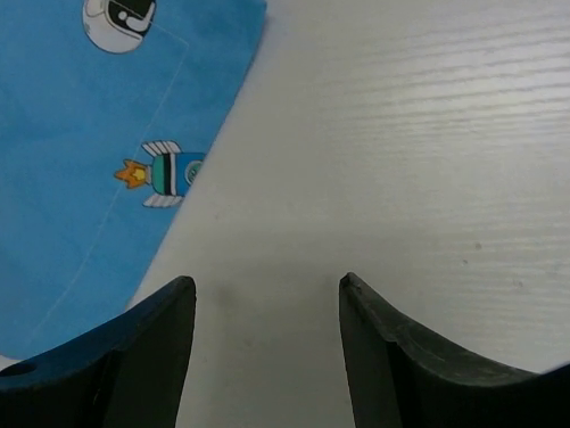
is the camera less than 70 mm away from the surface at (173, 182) no
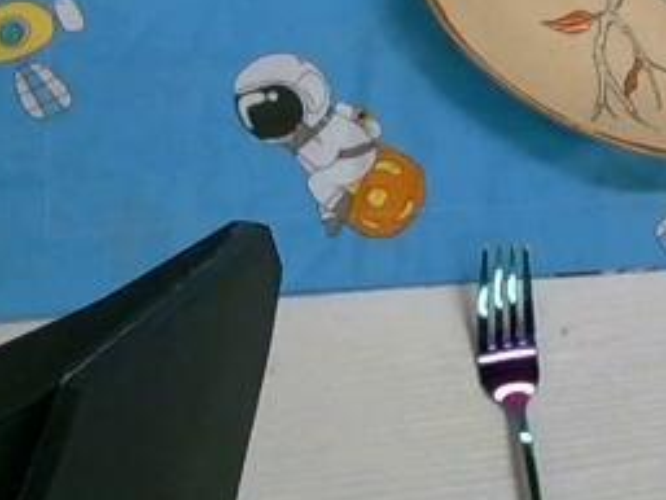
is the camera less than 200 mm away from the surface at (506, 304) no
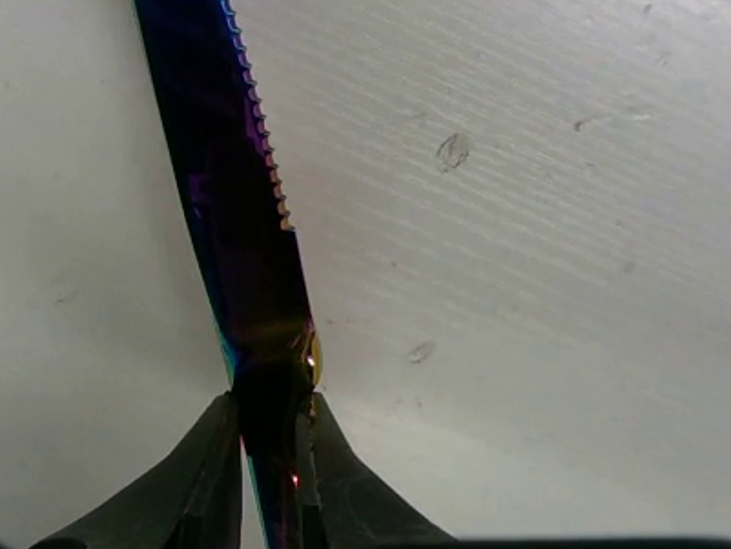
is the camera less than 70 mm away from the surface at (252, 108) no
